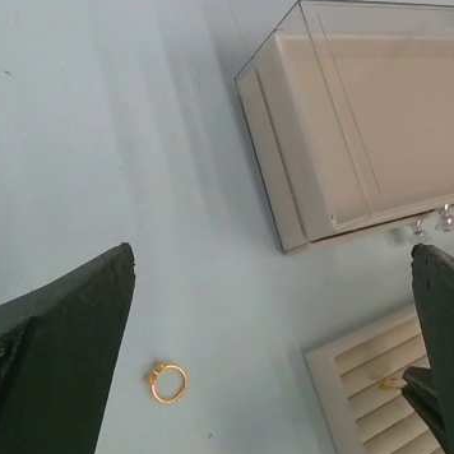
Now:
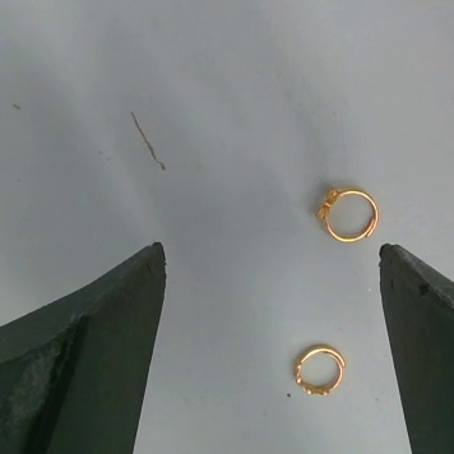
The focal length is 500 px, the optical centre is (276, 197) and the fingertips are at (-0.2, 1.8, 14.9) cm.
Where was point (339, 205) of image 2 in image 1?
[163, 375]
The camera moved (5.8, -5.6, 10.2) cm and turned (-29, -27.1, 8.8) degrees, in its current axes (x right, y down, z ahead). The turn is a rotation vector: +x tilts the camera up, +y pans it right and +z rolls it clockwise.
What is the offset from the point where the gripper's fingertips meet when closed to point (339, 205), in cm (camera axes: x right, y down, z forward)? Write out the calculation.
Match in image 1: (163, 375)
Lens distortion: small
Corrected for the turn = (163, 375) rotated by (29, 27.1, -8.8) degrees = (416, 107)
Disparity in y = 107 - 205 = -98 px
Pixels from centre = 107 - 197 = -90 px
Depth = (focal length × move down - pixels from centre × move ahead) / disparity = (500 × (-5.6) - (-90) × 10.2) / (-98) = (-2800 - (-918)) / (-98) = -1882 / (-98) = 19.2 cm
Right of the camera = (x - centre x) × depth / focal length = (339 - 276) × 19.2 / 500 = 2.4 cm
Down from the camera = (y - centre y) × depth / focal length = (205 - 197) × 19.2 / 500 = 0.3 cm
Offset = (right, down, depth) - fingertips = (2.4, 0.3, 19.2) - (-0.2, 1.8, 14.9) = (2.6, -1.5, 4.3) cm
Between the fingers? no
